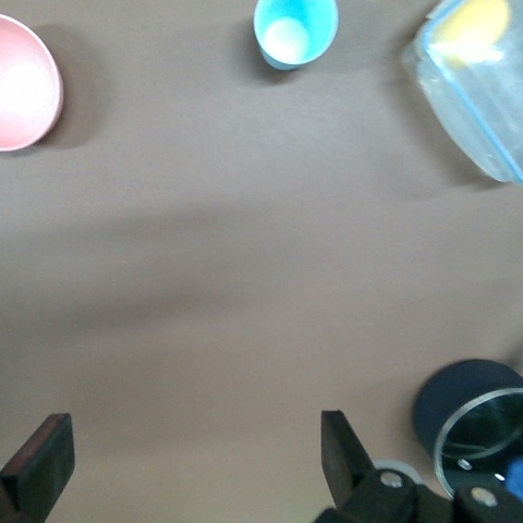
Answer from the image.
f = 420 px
Prompt: In the camera's picture, would you move the gripper up or down to point at the bright cup at 295,29?
Response: up

